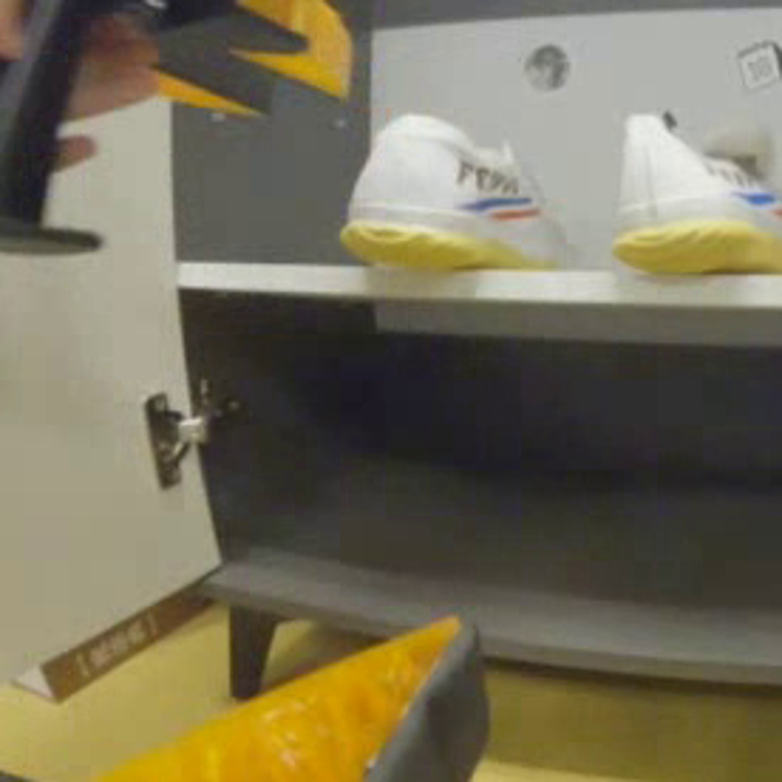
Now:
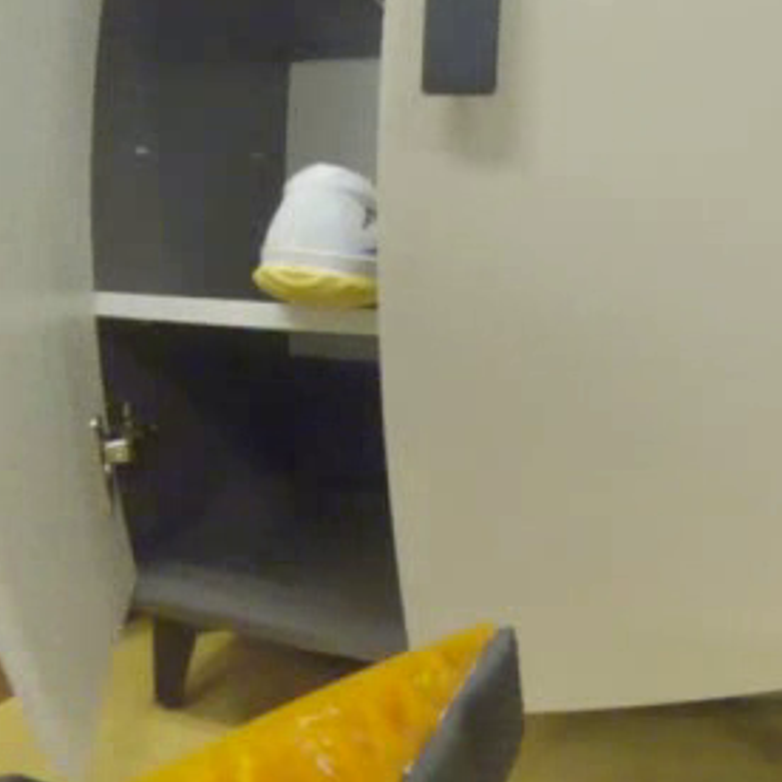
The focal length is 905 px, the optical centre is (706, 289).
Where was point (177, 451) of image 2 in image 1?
[256, 432]
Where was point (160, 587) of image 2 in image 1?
[234, 575]
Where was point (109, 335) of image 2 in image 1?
[192, 308]
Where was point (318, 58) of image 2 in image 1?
[402, 23]
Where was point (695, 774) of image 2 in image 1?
out of view
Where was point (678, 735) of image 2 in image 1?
out of view
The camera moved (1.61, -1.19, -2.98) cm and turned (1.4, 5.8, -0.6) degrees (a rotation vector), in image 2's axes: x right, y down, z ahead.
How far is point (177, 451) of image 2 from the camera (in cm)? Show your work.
In image 1: (256, 432)
Lens distortion: too large to triangulate
Depth ≈ 54.6 cm
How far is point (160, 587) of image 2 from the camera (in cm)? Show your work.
In image 1: (234, 575)
Lens distortion: too large to triangulate
Depth ≈ 47.2 cm
